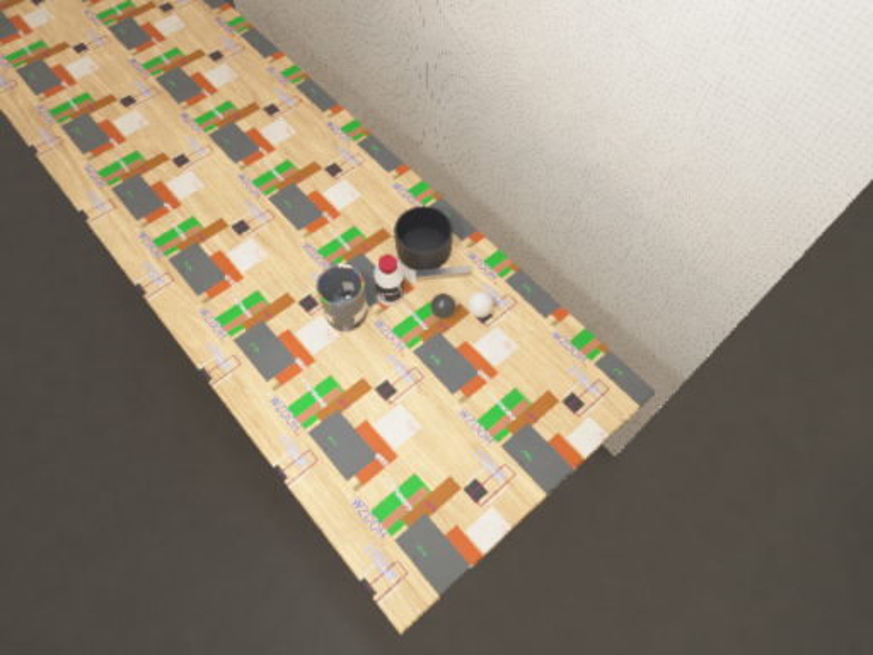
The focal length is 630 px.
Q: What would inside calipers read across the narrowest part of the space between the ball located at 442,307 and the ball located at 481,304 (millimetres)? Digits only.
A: 19
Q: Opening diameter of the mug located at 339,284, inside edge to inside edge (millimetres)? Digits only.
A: 68
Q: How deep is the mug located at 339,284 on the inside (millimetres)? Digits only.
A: 89
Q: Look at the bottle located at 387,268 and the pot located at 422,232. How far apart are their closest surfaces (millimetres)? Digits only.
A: 36
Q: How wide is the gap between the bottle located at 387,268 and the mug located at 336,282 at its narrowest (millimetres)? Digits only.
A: 22
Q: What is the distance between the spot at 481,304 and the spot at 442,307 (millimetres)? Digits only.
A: 65
